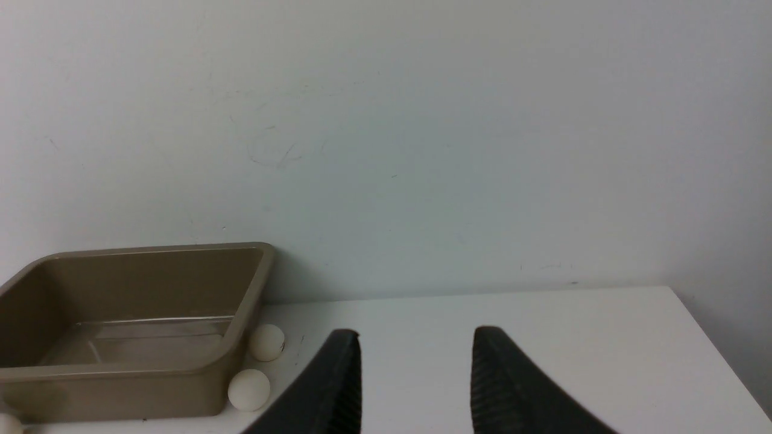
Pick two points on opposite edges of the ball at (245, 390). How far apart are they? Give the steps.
Actual size ~ 3.9 cm
Edges: (228, 390), (269, 390)
Size in the image = 269 - 228 = 41 px
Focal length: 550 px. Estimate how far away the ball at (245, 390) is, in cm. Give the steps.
Depth = focal length * actual size / size in the image = 550 * 3.9 / 41 = 52.3 cm
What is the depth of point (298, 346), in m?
0.631
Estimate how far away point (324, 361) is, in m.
0.098
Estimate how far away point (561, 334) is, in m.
0.616
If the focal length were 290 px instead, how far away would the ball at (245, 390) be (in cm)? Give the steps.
Depth = focal length * actual size / size in the image = 290 * 3.9 / 41 = 27.6 cm
